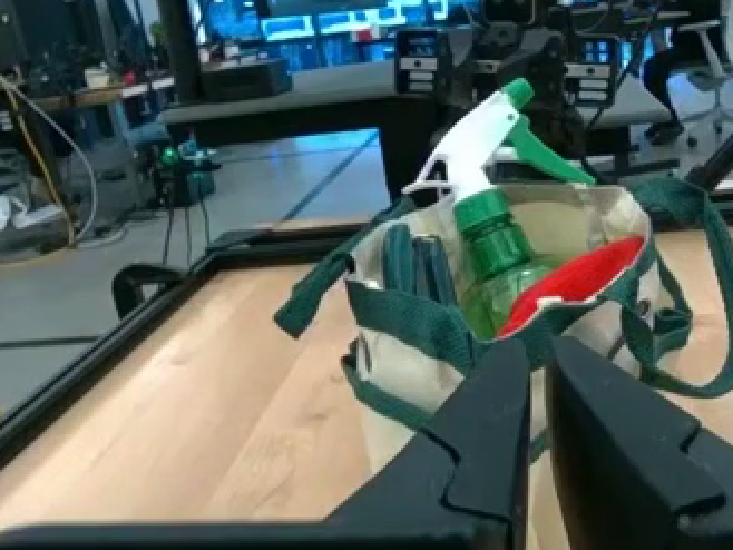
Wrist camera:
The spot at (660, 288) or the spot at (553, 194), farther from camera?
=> the spot at (553, 194)
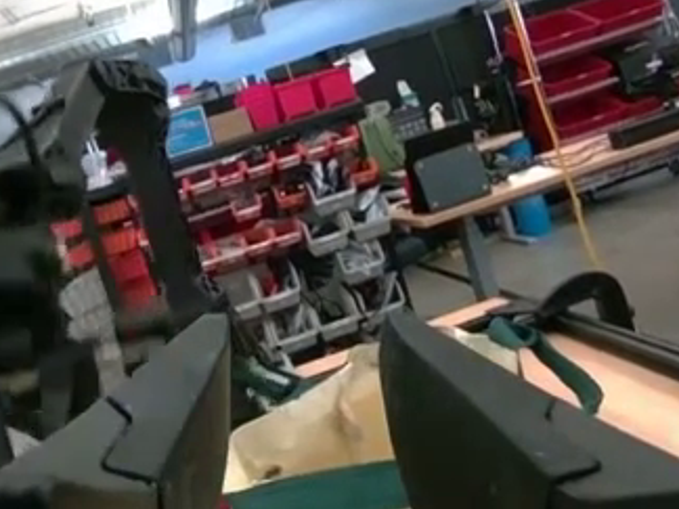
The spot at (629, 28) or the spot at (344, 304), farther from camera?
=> the spot at (629, 28)
